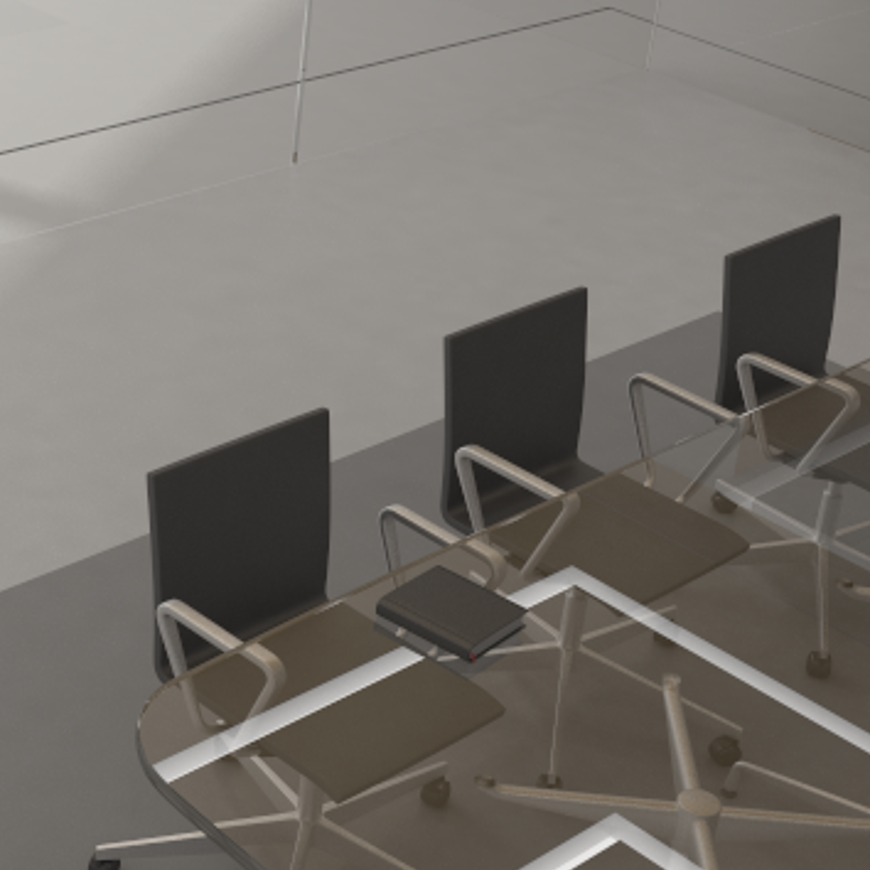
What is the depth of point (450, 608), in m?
3.44
